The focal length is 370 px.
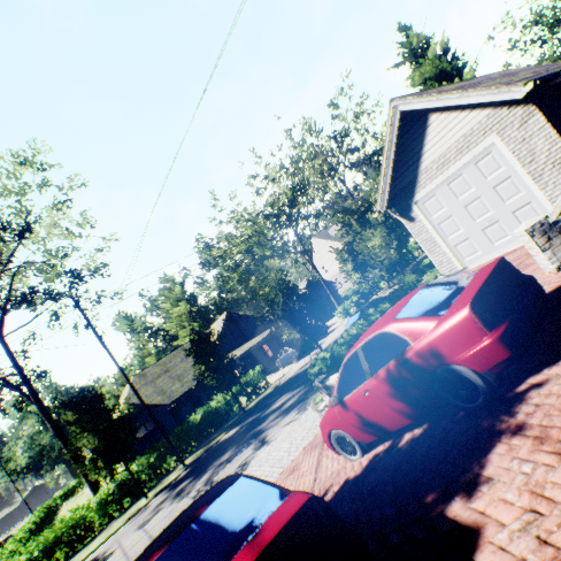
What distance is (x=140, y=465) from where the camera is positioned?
23396mm

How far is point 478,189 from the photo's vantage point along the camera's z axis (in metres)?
10.9

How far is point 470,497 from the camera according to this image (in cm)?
339

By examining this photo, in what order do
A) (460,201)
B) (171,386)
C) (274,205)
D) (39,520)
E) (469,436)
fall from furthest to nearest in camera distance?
(39,520) > (171,386) > (274,205) > (460,201) > (469,436)

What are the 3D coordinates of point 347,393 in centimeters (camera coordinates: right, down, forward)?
(117, 193, 627)

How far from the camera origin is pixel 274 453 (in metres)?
13.1

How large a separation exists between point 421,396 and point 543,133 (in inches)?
332

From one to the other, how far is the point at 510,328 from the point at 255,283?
1397 centimetres

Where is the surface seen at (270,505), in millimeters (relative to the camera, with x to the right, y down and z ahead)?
(-78, 2060, 3433)

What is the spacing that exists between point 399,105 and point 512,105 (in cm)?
308

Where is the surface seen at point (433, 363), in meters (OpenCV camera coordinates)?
(2.00, 1.07, 4.66)

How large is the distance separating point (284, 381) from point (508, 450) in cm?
2365

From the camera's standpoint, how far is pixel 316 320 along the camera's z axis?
16963 millimetres

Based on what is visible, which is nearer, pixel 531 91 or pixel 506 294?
pixel 506 294

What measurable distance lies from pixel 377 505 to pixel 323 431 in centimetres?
266

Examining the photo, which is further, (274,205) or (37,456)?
(37,456)

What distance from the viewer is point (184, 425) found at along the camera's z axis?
2550 cm

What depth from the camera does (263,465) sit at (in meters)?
12.8

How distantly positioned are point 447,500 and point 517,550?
106cm

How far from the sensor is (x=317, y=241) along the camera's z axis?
212 ft

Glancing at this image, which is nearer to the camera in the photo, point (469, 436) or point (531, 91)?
point (469, 436)

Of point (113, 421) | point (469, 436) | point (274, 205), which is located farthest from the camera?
point (274, 205)

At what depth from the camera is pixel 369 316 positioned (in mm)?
14738
